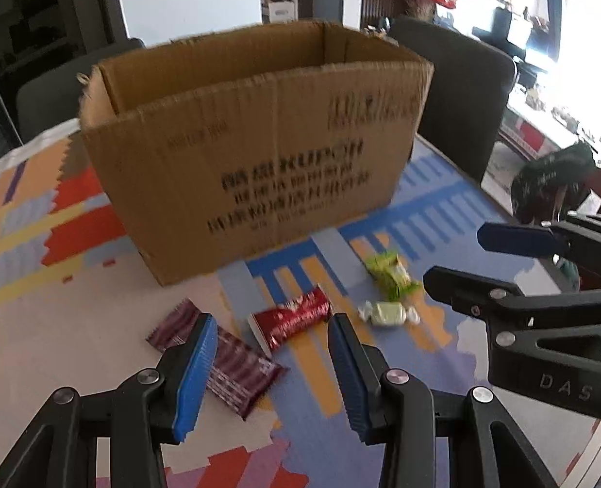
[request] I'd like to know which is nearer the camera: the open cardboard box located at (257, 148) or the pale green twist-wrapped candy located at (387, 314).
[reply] open cardboard box
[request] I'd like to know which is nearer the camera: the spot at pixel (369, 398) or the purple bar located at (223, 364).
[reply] spot at pixel (369, 398)
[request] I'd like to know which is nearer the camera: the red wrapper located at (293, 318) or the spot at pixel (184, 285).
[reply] red wrapper located at (293, 318)
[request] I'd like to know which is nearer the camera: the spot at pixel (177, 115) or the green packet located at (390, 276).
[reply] spot at pixel (177, 115)
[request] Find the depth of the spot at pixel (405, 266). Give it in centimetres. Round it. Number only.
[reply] 25
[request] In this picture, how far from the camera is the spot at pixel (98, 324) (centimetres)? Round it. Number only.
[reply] 20
